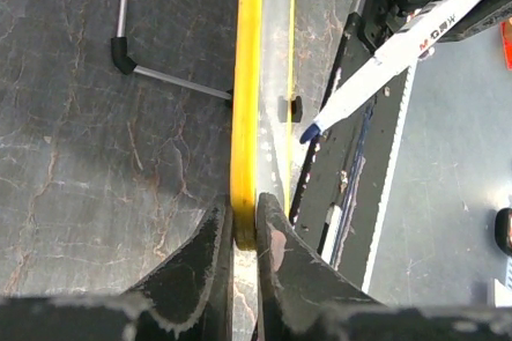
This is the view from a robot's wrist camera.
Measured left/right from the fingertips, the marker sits 1.8 inches to the right.
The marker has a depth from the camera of 5.9 inches.
